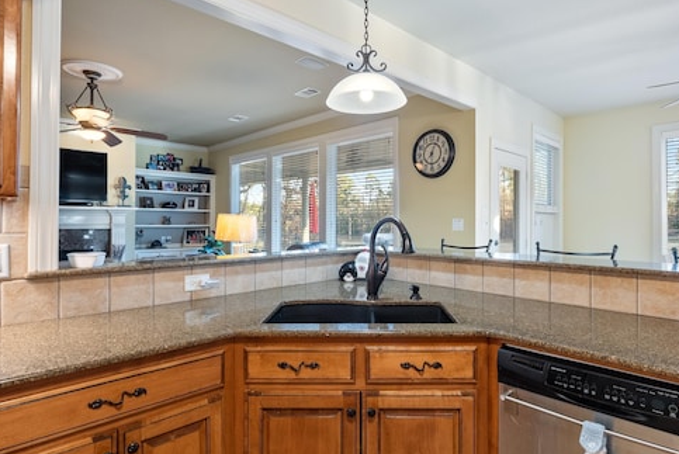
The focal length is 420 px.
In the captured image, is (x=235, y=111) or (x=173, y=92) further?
(x=235, y=111)

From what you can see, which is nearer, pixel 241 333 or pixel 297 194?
pixel 241 333

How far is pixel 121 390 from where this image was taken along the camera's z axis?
123 cm

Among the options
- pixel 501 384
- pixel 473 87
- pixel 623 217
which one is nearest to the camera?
pixel 501 384

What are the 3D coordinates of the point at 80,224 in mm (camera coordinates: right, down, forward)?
(-3238, -40, 5527)

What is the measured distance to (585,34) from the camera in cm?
301

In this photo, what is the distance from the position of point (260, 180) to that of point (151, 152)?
2.01 meters

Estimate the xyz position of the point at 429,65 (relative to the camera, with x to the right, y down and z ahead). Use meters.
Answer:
(0.71, -1.27, 3.28)

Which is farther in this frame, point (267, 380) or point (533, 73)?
point (533, 73)

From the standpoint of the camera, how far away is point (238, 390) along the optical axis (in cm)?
149

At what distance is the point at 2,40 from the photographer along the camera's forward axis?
124 cm

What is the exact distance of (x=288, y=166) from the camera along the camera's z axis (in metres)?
5.89

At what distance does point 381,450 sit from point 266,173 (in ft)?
17.0

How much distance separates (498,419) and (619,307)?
2.36 ft

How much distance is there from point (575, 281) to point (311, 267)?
1.32 metres

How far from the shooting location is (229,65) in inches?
142

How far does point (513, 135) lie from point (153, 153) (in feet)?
18.2

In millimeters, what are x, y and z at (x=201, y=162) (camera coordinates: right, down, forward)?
(-2392, -1135, 7545)

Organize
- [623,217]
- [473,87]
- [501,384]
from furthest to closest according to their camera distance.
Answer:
[623,217] → [473,87] → [501,384]

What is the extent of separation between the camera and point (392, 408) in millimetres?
1477

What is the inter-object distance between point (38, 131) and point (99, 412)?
3.19 feet

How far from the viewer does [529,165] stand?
15.0 ft

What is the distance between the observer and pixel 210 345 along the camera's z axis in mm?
1427
